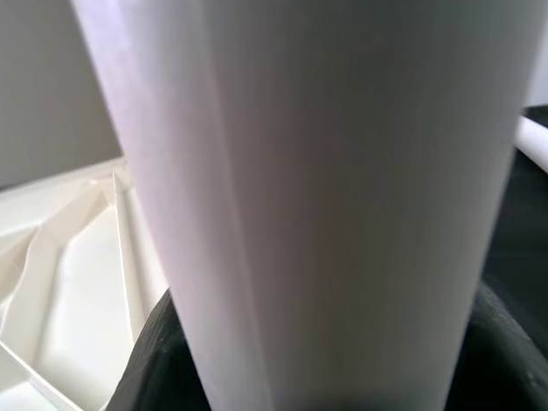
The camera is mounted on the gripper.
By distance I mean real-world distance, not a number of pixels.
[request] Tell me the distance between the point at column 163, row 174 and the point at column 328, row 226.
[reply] 2.5 cm.
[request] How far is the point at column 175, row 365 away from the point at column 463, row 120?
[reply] 6.1 cm.
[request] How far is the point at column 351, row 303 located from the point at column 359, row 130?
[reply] 2.7 cm.
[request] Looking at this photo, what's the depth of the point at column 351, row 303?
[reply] 5.4 cm.
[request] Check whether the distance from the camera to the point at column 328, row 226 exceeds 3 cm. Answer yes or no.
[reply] Yes.
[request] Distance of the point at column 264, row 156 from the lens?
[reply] 4.5 cm.
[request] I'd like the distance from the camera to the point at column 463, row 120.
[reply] 4.7 cm.
